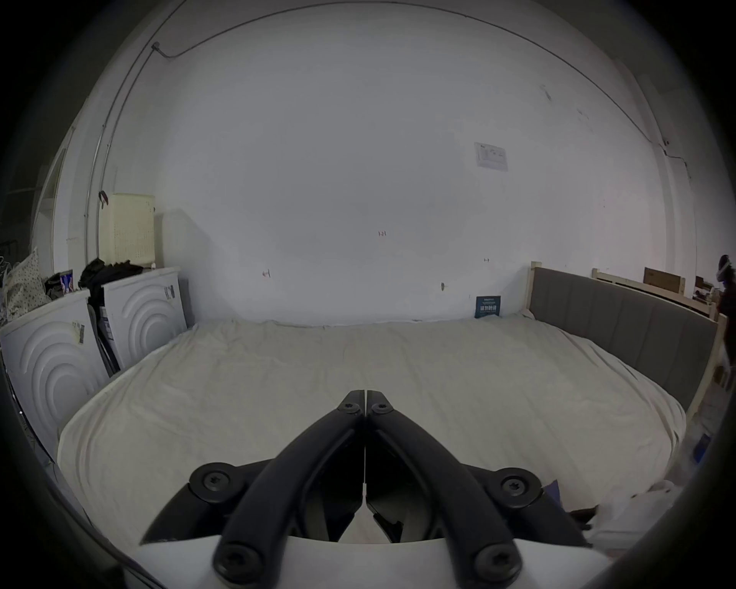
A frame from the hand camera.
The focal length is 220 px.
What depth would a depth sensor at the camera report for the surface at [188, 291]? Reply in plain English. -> The distance between the lens and the surface at [188, 291] is 113.7 cm.
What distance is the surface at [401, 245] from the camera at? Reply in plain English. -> The depth of the surface at [401, 245] is 110.7 cm.
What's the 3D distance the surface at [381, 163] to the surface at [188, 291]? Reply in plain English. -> Taking depth into account, the surface at [381, 163] and the surface at [188, 291] are 143.3 cm apart.
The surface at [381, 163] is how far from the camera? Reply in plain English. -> The picture puts the surface at [381, 163] at a depth of 100.7 cm.
